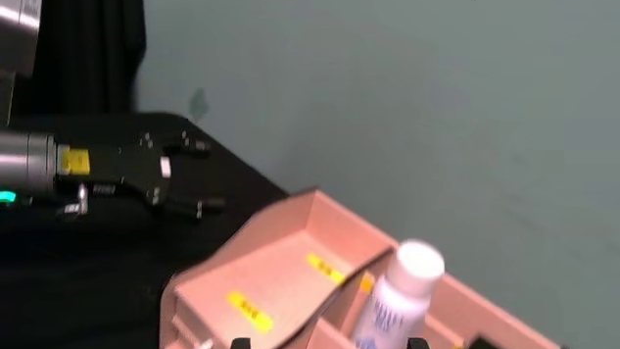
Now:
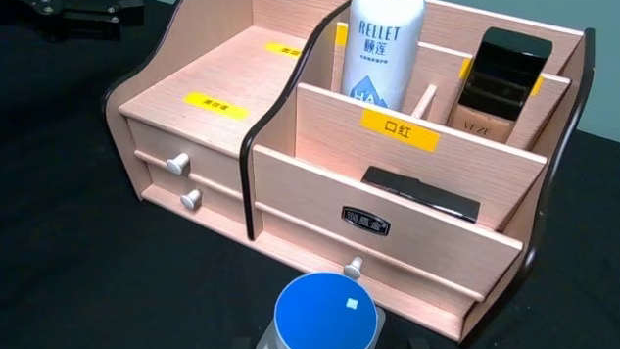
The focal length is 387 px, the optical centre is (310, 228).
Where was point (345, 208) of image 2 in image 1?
out of view
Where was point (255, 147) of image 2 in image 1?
out of view
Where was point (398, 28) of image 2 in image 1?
[403, 316]
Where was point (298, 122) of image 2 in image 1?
[309, 345]
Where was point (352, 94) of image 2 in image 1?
[358, 344]
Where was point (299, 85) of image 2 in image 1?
[317, 324]
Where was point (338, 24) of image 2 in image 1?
[365, 274]
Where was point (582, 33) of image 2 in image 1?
out of view
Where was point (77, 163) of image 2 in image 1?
[124, 298]
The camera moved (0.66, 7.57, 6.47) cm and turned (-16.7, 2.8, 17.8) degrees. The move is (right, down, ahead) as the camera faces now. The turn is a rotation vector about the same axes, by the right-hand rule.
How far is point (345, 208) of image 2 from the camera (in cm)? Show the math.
Same point in image 1: out of view, so can't triangulate
Depth by eye ~ 22.9 cm
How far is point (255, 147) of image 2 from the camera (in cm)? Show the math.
Same point in image 1: out of view, so can't triangulate
Depth by eye ~ 23.3 cm
